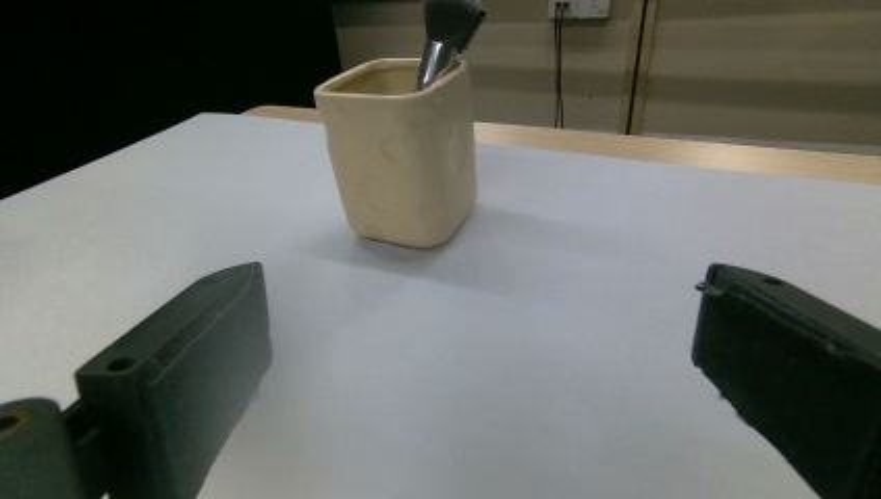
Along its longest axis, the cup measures 130 mm.
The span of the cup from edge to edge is 93 mm.
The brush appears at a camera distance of 274 mm.
